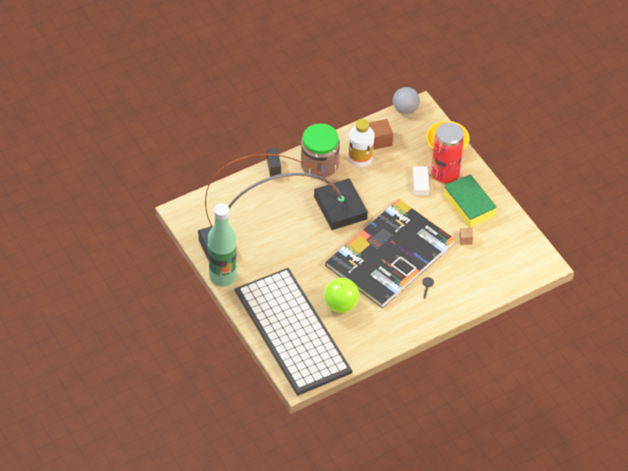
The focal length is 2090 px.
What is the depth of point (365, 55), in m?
6.220
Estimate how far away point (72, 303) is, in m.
5.641
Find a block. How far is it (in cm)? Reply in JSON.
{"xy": [421, 181], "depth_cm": 468.0}
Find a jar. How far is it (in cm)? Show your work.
Pixel: (320, 150)
Endpoints: (320, 124), (320, 173)
Apparent size = 173 − 124 = 49 px
Actual size ≈ 10.9 cm
Depth = focal length × actual size / apparent size = 2090 × 10.9 / 49 = 464.9 cm
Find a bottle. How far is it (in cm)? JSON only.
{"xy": [361, 144], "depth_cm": 466.8}
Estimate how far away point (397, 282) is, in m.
4.513
